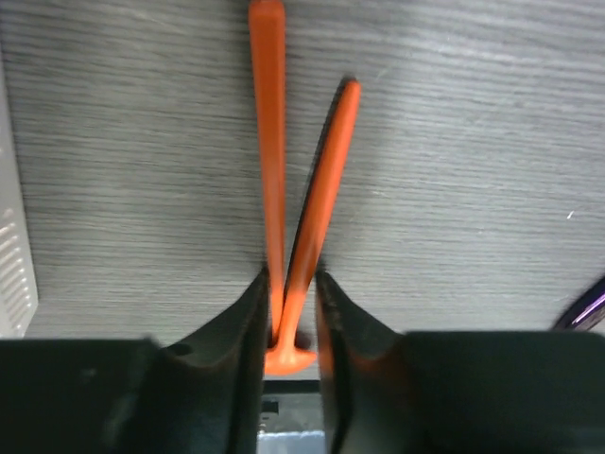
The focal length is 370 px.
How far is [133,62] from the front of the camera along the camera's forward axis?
3.15 inches

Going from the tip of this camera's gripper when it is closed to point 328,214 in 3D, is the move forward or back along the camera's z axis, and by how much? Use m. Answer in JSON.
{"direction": "back", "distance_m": 0.035}

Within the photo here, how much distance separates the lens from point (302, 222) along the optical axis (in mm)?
120

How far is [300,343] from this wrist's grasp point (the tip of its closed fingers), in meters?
0.067

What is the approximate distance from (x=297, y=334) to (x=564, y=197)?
0.132 m

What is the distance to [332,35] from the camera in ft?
0.257

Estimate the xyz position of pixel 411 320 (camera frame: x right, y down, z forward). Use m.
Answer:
(0.055, 0.047, 0.189)

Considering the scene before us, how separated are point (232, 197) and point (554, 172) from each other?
0.100 metres

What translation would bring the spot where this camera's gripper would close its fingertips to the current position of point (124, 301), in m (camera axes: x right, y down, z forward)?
(-0.073, 0.013, 0.009)

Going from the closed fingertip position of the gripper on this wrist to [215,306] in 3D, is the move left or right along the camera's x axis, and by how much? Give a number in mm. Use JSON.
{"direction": "left", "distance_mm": 36}

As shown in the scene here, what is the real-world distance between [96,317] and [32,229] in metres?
0.063

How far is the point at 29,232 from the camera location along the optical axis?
12.0 centimetres

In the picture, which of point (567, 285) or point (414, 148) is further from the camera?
point (567, 285)

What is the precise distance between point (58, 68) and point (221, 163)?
0.138 feet

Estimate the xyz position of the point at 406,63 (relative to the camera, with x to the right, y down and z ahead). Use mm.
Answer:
(24, -38, 84)

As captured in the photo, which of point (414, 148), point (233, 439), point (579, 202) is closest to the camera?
point (233, 439)

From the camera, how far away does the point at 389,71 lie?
0.085 m

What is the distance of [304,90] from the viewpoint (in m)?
0.088

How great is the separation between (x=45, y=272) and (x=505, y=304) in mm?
202

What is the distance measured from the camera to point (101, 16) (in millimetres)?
73

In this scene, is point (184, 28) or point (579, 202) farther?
point (579, 202)

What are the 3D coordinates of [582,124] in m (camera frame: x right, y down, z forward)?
(0.076, -0.029, 0.100)

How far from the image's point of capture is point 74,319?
168 mm

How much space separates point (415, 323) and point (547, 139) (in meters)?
0.117

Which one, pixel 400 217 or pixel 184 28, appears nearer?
pixel 184 28

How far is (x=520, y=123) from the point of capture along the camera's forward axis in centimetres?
9.9

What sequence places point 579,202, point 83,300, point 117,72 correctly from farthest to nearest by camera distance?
point 83,300 → point 579,202 → point 117,72
